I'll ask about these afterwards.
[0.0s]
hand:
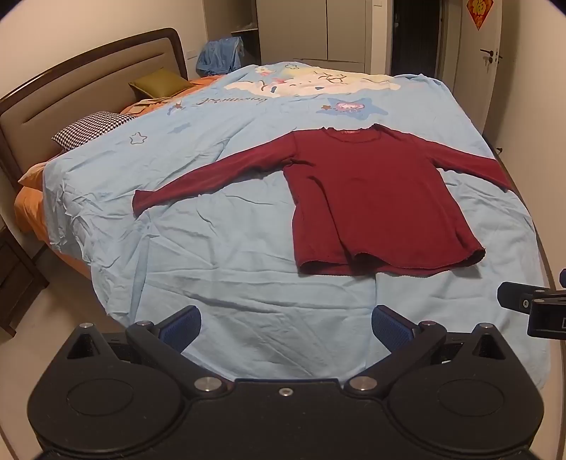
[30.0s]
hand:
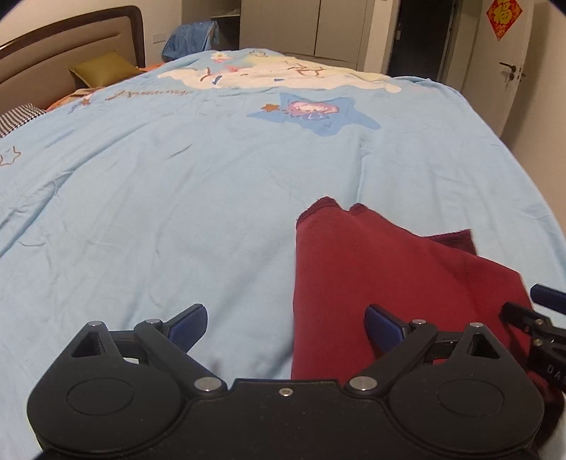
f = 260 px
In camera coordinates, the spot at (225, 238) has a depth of 26.5 cm.
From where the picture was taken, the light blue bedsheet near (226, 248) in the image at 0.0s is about 47.9 cm away.
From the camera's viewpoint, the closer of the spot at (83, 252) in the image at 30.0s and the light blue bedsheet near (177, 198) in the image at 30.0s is the spot at (83, 252) in the image at 30.0s.
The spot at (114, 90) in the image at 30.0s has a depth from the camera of 72.8 cm.
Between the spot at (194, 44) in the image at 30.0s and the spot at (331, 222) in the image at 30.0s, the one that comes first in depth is the spot at (331, 222) in the image at 30.0s.
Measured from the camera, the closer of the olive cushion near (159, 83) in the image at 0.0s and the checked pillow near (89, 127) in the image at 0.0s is the checked pillow.
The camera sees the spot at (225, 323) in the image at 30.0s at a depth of 20.3 cm.
